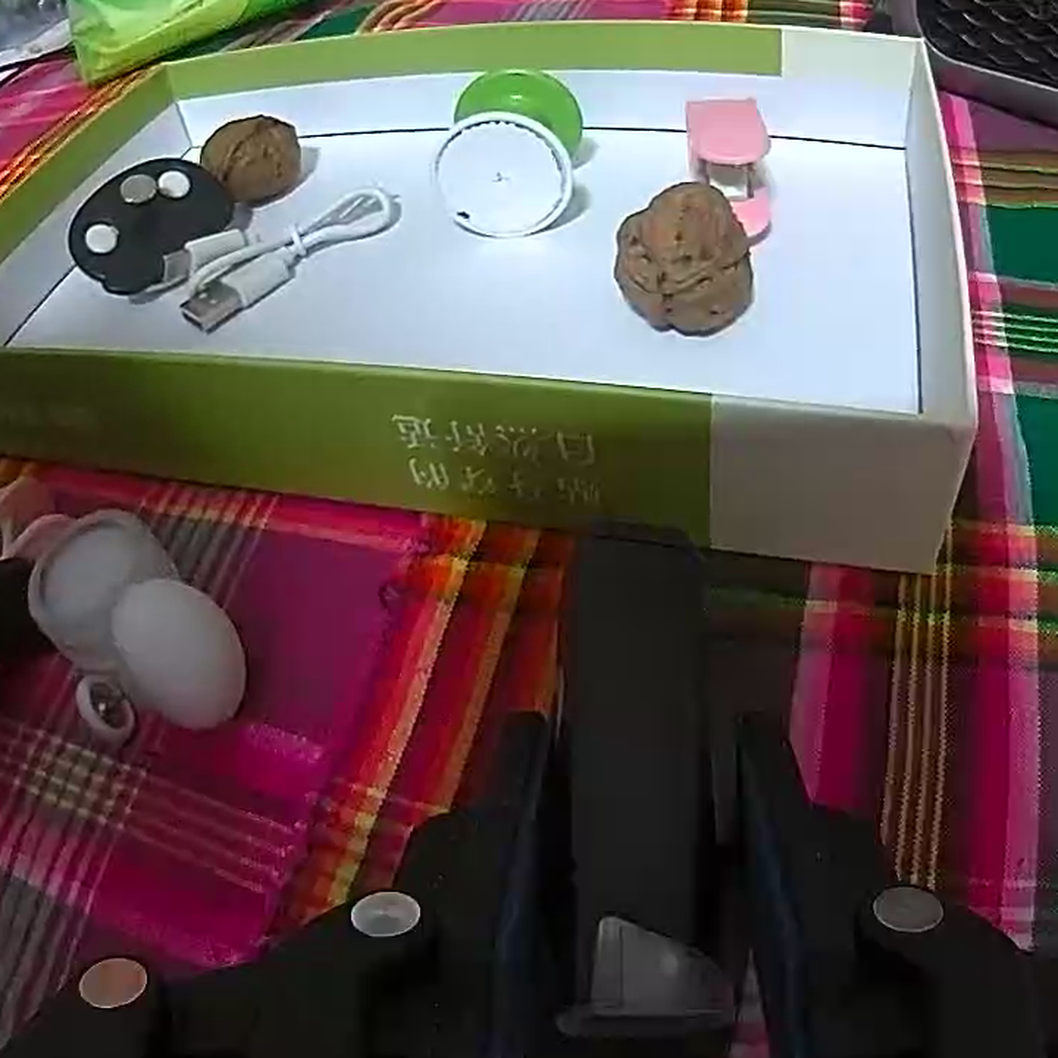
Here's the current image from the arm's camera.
> The pink clip seen at (x=725, y=127) or the walnut seen at (x=684, y=259), farther from camera?
The pink clip
> At what distance from the camera does the green box seen at (x=757, y=472) appear?
13.1 centimeters
> check: width of the walnut seen at (x=684, y=259) < 1.5 centimeters? (Y/N)
N
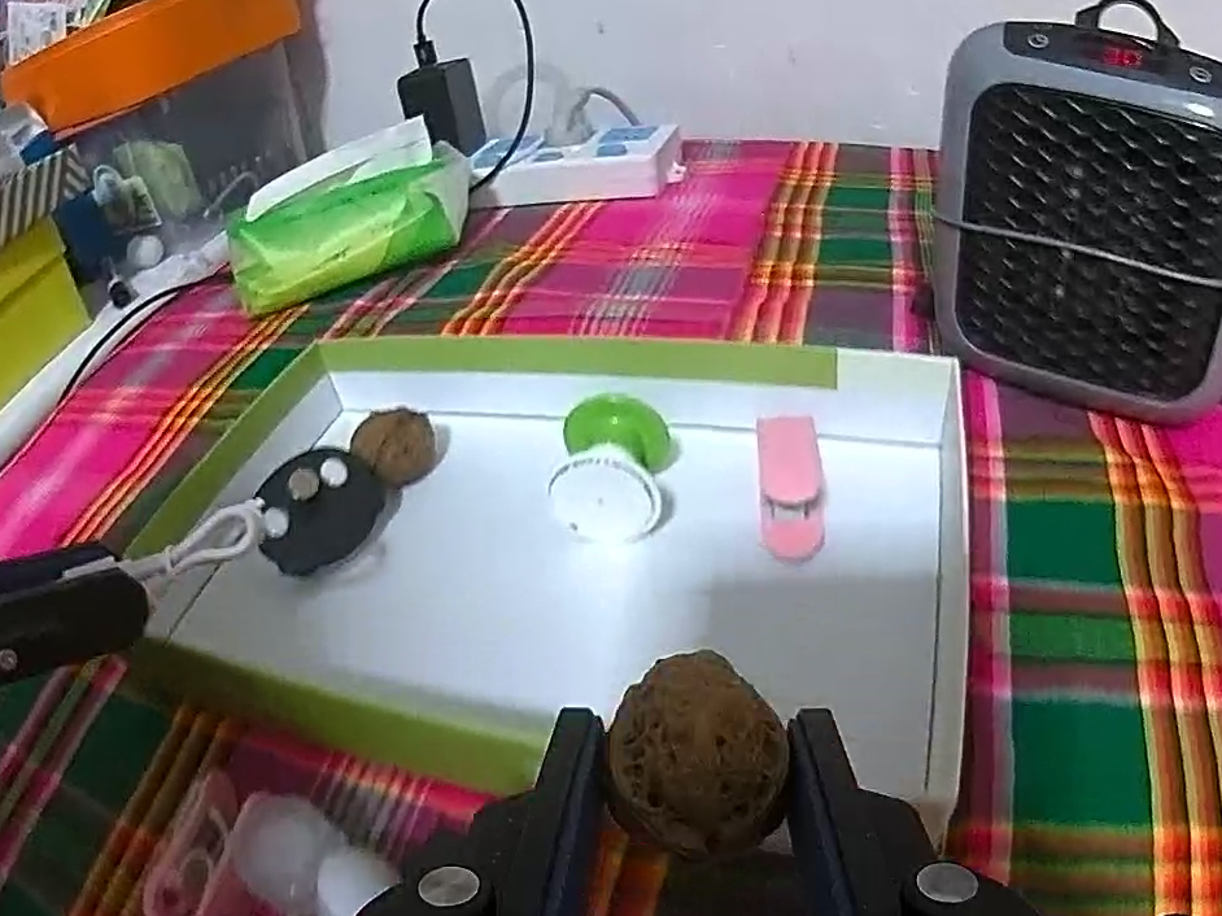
> The grey fan heater seen at (x=1113, y=168) or the walnut seen at (x=694, y=736), farther from camera?
The grey fan heater
> At what distance from the camera does the pink clip seen at (x=789, y=454) appear?
22.3 centimeters
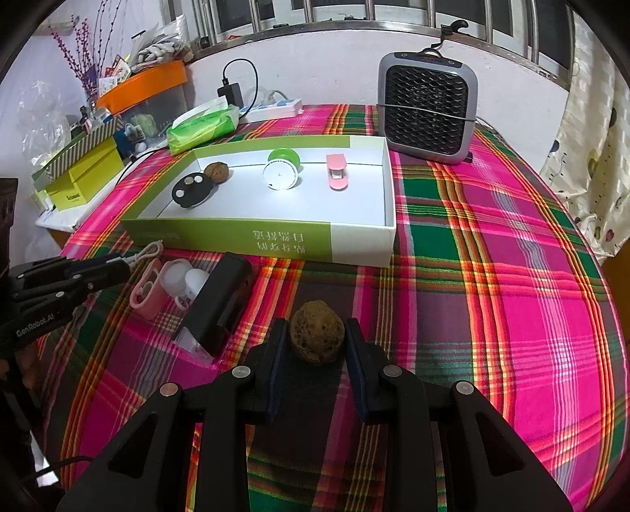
> The walnut seen at (x=318, y=331) or the pink clip seen at (x=335, y=162), farther from camera?
The pink clip
> At what distance from the camera does the box seen at (x=241, y=208) appear?
21.5 centimeters
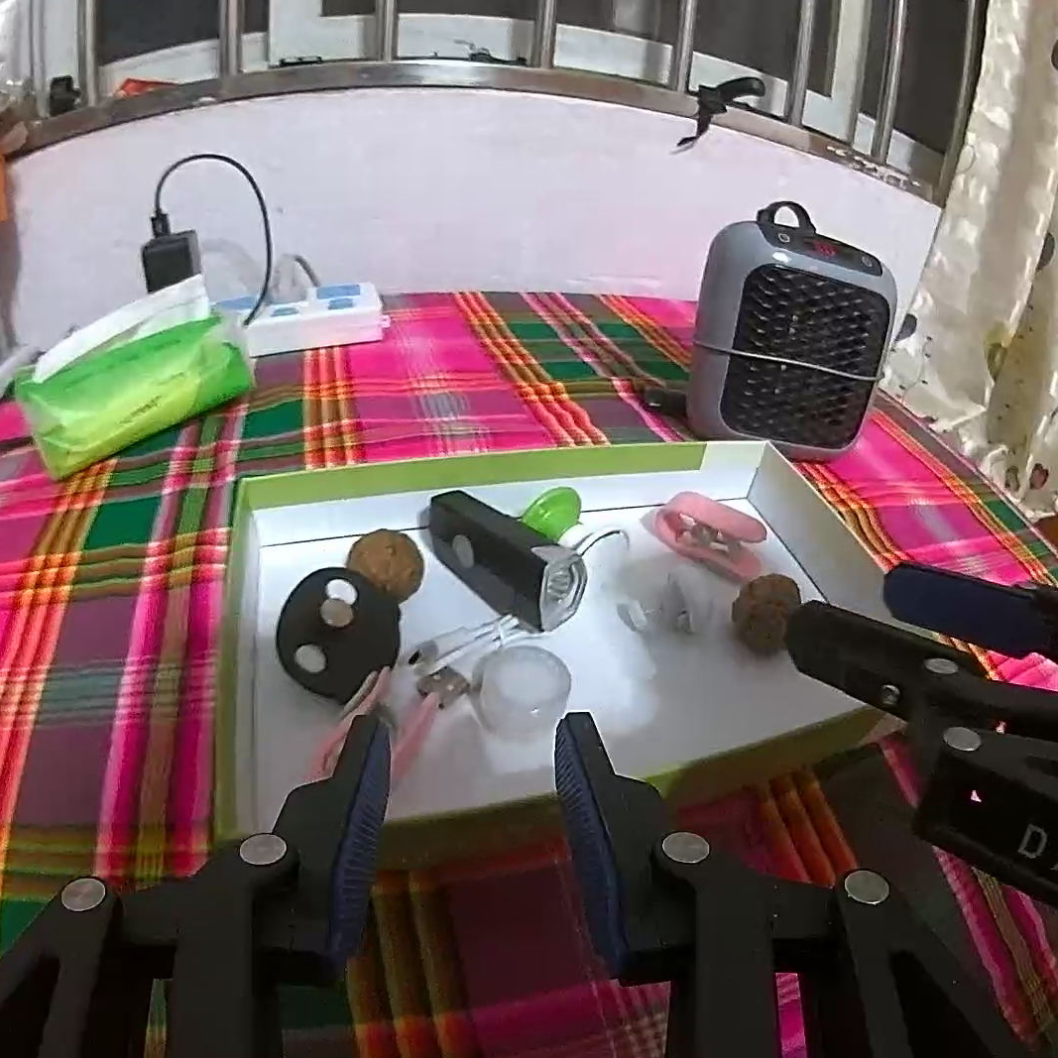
> The green tissue pack or the shallow white cardboard tray seen at (x=671, y=700), farther from camera?
The green tissue pack
> At what distance from the camera does the translucent white round cap appear?
18.8 centimeters
